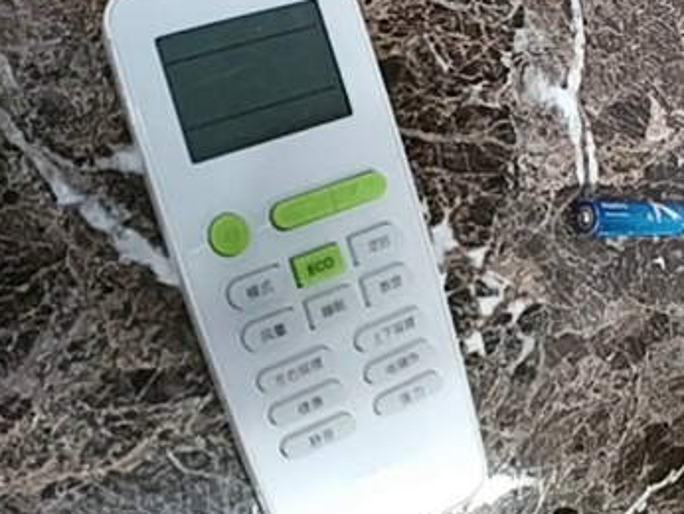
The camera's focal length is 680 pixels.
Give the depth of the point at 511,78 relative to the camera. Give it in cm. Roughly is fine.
18 centimeters, roughly.
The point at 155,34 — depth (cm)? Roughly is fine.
Maybe 12 centimeters.
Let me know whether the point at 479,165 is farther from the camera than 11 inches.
Nope
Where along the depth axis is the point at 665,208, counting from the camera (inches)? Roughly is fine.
The depth is 8 inches.
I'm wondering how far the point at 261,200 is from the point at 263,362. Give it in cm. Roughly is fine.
They're about 3 centimeters apart.
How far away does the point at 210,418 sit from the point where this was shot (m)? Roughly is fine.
Depth: 0.15 meters.
